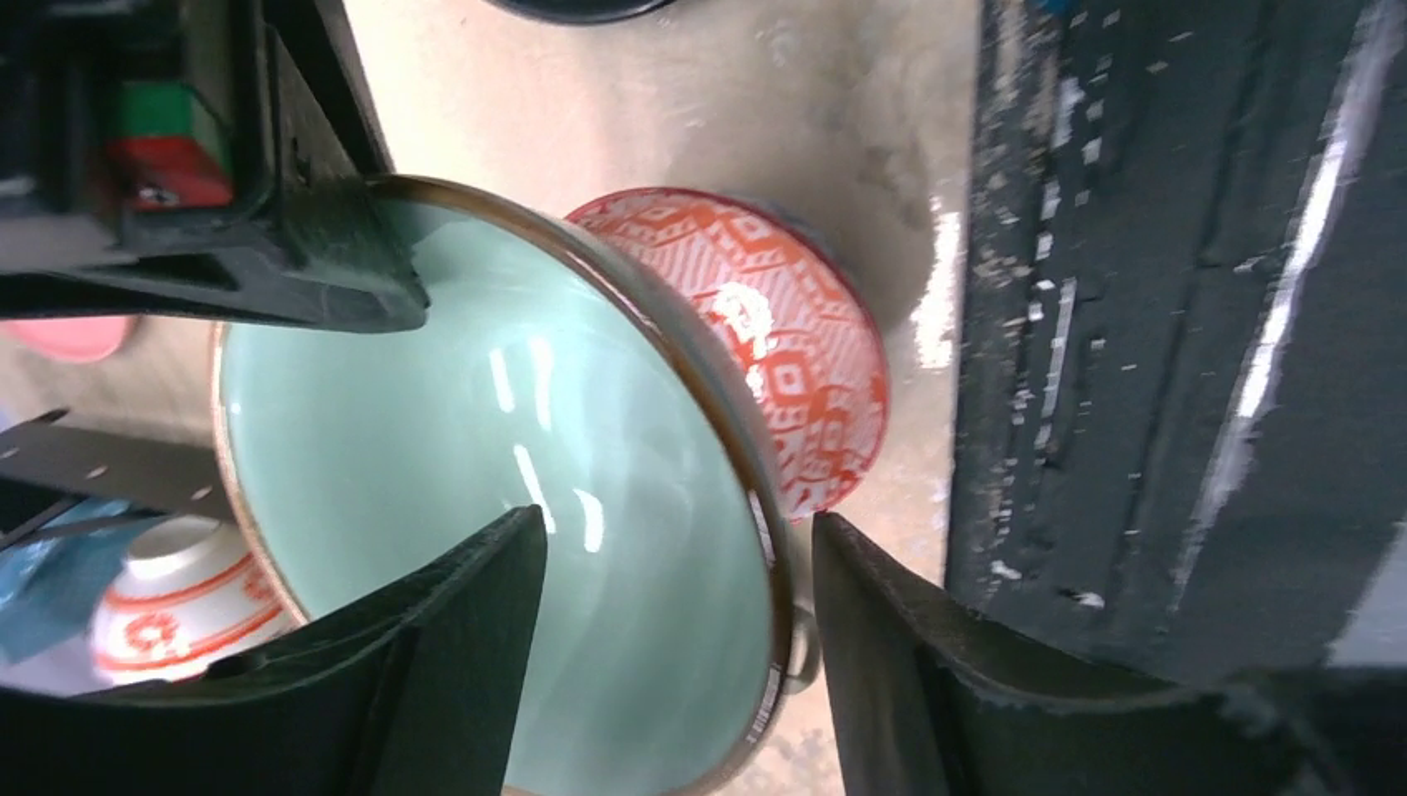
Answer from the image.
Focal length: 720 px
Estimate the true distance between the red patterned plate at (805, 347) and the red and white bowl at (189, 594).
around 15.7 inches
